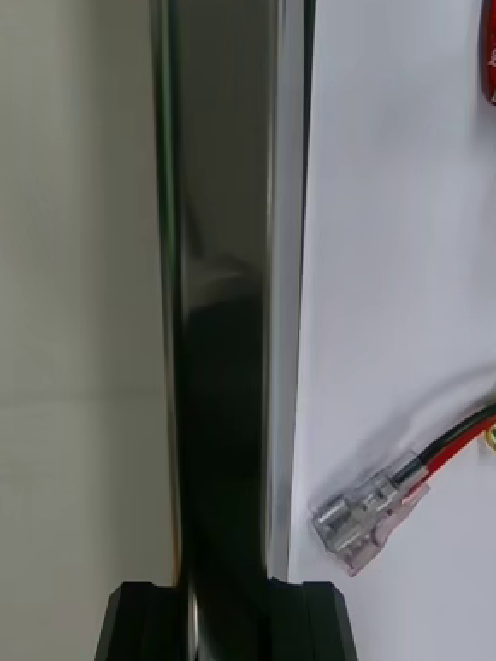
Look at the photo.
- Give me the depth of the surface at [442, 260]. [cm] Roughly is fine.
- 14 cm
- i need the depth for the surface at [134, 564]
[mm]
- 163 mm
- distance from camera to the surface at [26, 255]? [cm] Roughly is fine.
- 13 cm
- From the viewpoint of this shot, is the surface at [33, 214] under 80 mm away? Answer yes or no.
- no
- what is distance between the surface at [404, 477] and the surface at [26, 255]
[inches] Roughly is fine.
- 4 in
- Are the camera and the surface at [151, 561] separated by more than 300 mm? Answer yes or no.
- no
